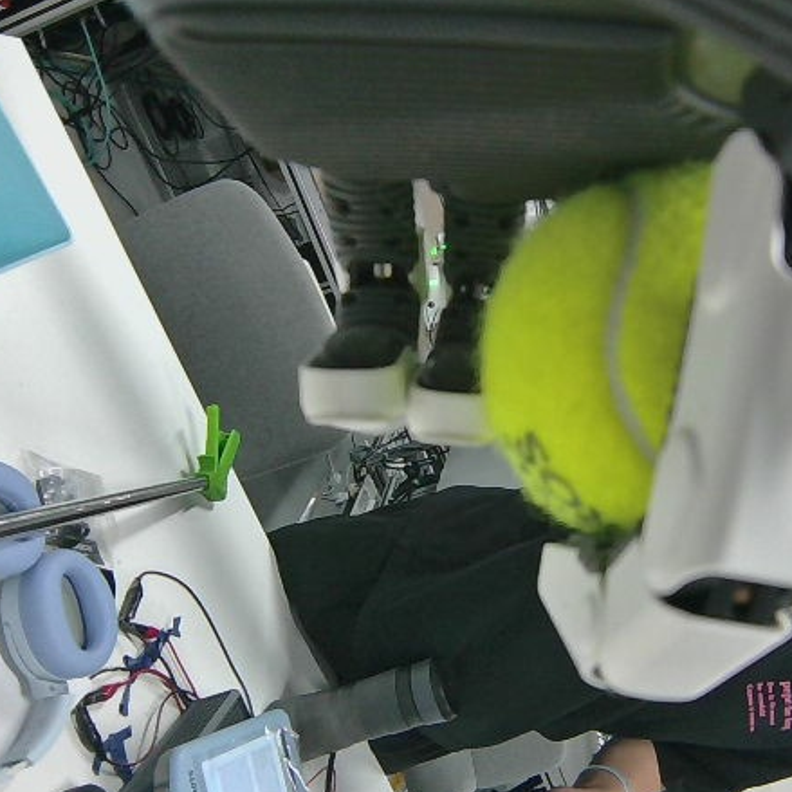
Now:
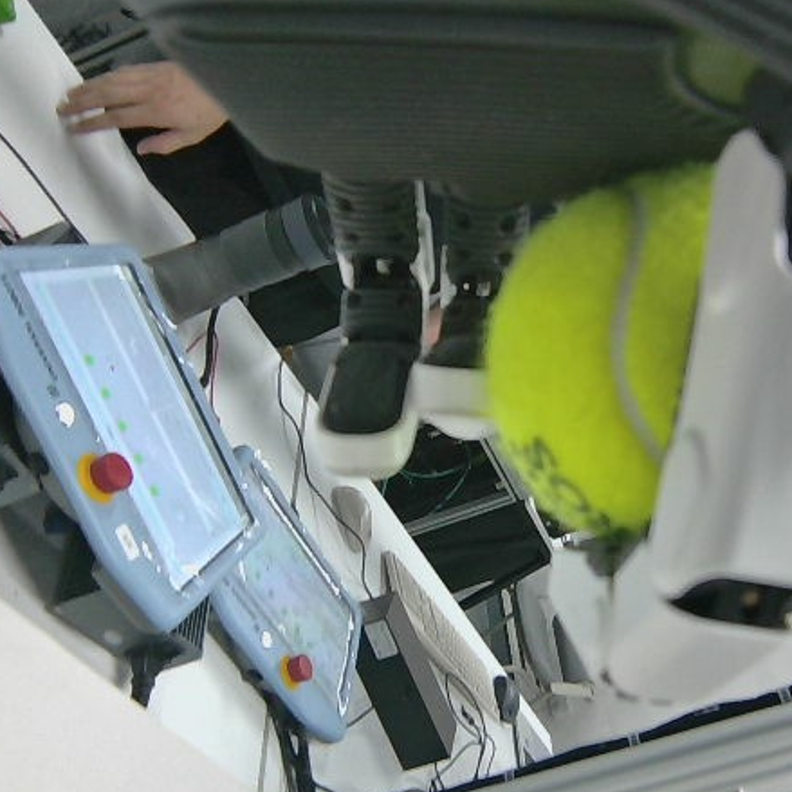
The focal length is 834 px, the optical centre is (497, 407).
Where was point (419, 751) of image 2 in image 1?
out of view
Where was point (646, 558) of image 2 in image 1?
on the gripper
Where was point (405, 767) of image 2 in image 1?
out of view
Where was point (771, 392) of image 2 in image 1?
moved
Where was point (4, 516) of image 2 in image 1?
out of view
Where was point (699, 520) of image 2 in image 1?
moved
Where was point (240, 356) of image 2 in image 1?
[351, 783]
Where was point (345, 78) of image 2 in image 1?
on the gripper
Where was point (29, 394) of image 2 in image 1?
out of view
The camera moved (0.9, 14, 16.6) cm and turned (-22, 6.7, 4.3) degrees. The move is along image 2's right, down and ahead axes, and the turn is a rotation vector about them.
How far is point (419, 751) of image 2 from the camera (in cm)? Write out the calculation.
Same point in image 1: out of view, so can't triangulate
Depth: about 110.7 cm
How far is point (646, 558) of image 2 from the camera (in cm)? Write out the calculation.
Same point in image 1: it moves with the camera, so can't triangulate
Depth: about 10.0 cm
